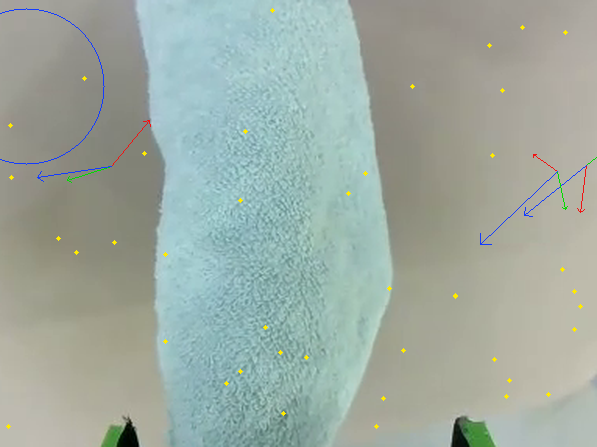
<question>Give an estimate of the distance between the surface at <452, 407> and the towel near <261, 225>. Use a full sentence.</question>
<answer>The straight-line distance between the surface at <452, 407> and the towel near <261, 225> is 23.7 centimeters.</answer>
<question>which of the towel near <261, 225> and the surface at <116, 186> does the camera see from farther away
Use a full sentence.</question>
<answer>Of the two, the towel near <261, 225> and the surface at <116, 186>, the farther is the surface at <116, 186>.</answer>
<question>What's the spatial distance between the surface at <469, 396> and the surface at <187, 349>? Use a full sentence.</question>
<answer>As the crow flies, the surface at <469, 396> to the surface at <187, 349> is 24.6 centimeters.</answer>
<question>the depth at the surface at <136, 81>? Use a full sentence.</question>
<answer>Looking through the camera, the surface at <136, 81> is about 26.0 centimeters away.</answer>
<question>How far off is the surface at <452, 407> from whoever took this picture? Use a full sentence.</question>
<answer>The surface at <452, 407> sits 33.5 centimeters from the camera.</answer>
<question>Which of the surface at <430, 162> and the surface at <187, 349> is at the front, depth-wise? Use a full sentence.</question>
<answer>Comparing the surface at <430, 162> with the surface at <187, 349>, the nearer to the camera is the surface at <187, 349>.</answer>
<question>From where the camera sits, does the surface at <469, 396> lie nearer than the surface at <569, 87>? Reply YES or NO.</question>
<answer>NO</answer>
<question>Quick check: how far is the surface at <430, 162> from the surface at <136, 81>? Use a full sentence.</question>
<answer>From the surface at <430, 162> to the surface at <136, 81> it is 15.1 centimeters.</answer>
